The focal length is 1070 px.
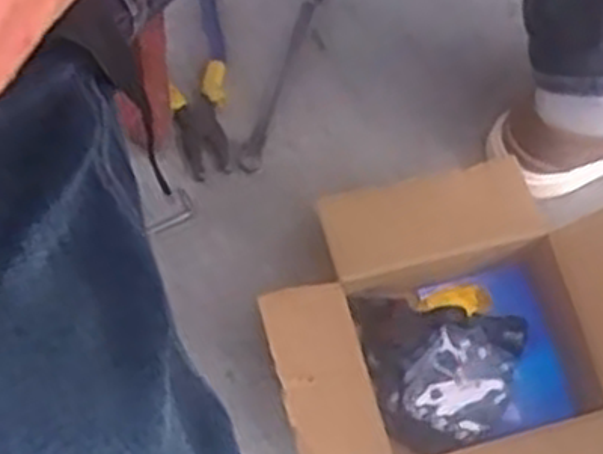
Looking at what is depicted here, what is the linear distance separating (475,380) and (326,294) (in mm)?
140

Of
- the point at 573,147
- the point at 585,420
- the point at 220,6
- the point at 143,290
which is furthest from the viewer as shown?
the point at 220,6

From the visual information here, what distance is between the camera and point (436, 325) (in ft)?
2.815

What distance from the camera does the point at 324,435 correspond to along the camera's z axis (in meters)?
0.760

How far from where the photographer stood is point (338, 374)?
785 mm

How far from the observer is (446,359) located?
84.6 centimetres

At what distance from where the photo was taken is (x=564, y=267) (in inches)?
33.08

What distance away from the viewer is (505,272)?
89.8 cm

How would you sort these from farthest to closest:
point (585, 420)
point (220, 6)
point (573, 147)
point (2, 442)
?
1. point (220, 6)
2. point (573, 147)
3. point (585, 420)
4. point (2, 442)

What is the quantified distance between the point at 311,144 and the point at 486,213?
0.188 metres

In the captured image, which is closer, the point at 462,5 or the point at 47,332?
the point at 47,332

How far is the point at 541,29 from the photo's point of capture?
0.814 meters

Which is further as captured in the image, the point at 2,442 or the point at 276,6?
the point at 276,6

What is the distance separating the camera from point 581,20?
778mm

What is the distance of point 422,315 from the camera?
0.863m

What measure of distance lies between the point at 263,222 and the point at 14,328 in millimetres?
555

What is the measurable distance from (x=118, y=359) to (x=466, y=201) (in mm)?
523

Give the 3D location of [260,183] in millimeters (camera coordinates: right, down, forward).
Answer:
(-37, -39, 957)

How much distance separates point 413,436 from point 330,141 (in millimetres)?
289

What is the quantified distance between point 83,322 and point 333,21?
26.00 inches

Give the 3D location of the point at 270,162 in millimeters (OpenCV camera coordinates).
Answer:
(-27, -58, 965)

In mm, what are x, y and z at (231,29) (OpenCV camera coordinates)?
(-64, -181, 998)

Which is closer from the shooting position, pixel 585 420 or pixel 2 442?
pixel 2 442
